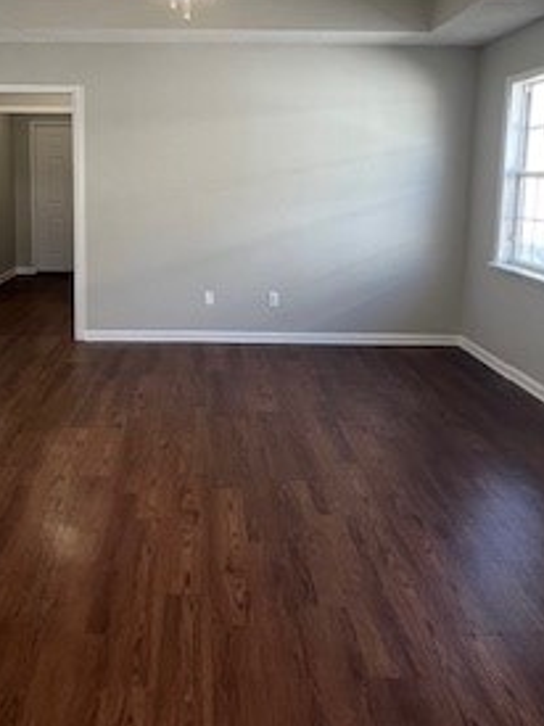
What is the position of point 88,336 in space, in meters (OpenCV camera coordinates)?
(-1.54, -0.24, 5.53)

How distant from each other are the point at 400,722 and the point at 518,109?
4.24 m

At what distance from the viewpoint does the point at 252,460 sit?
350cm

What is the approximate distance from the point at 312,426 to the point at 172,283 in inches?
81.9

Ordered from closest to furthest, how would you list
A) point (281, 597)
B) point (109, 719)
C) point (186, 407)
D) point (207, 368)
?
point (109, 719), point (281, 597), point (186, 407), point (207, 368)

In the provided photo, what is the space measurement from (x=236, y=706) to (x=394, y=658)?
514mm

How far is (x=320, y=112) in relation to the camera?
527 centimetres

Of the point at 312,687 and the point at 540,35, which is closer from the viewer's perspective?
the point at 312,687

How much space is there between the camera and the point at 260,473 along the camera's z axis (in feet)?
11.0

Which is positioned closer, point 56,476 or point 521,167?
point 56,476

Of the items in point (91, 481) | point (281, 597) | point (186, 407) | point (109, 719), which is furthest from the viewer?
point (186, 407)

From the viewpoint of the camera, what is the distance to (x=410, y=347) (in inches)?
229

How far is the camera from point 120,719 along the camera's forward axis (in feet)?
6.16

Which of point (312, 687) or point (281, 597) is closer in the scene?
point (312, 687)

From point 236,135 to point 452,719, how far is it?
429 cm

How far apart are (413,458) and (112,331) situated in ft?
9.44

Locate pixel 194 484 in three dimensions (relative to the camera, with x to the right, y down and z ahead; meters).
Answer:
(-0.38, 0.52, 3.20)

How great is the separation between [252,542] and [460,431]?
1.71 m

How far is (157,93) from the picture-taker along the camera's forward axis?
5058 mm

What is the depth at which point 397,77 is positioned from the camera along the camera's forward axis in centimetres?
529

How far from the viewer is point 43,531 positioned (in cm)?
271

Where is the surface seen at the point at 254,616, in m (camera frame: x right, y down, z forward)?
(-0.08, 0.78, 2.33)

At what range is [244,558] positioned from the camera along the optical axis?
2655 millimetres
